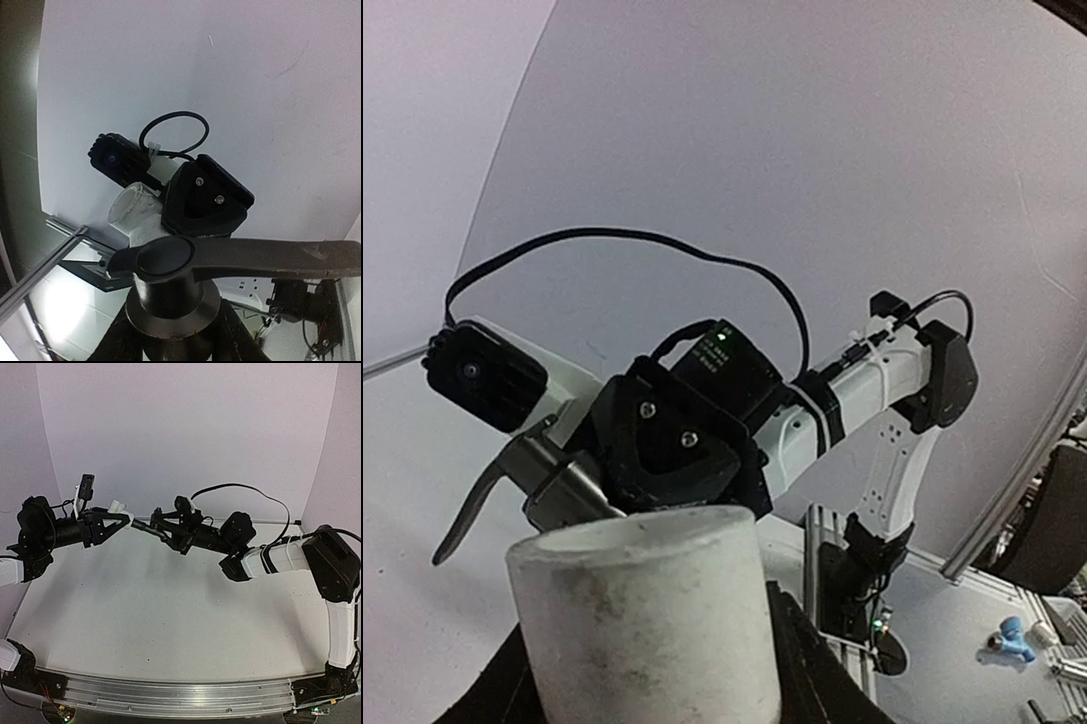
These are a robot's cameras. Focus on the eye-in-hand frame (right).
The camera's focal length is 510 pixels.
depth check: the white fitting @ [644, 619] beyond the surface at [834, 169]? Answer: nope
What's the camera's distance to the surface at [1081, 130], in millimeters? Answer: 634 mm
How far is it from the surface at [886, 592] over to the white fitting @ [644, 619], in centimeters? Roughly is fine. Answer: 79 cm
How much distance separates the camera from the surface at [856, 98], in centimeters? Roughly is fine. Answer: 68 cm
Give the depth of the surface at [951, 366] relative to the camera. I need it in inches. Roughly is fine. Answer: 17 in
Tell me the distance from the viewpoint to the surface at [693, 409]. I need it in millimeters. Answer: 240 mm
